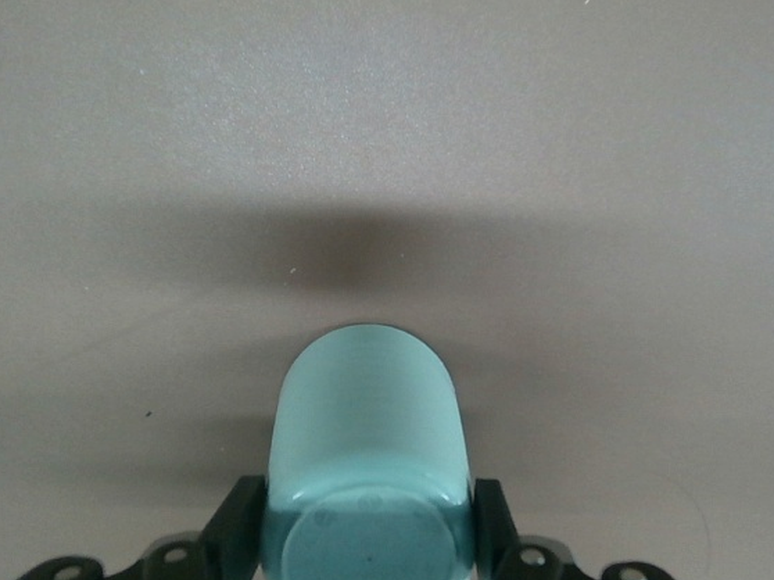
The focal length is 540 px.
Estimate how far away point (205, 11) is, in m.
0.178
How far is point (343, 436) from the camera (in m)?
0.144
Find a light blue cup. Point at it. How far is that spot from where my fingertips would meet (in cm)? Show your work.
Where the fingertips would meet: at (373, 505), depth ≈ 16.4 cm
Light blue cup: at (366, 522), depth ≈ 13.3 cm
Ahead = object depth - fingertip depth = 13.3 - 16.4 = -3.1 cm
Right of the fingertips ≈ 0.0 cm
Down from the fingertips ≈ -0.7 cm
Straight-line distance = √(ahead² + right² + down²) = √((-3.1)² + 0.0² + (-0.7)²) = 3.2 cm
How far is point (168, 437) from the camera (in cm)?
21.0
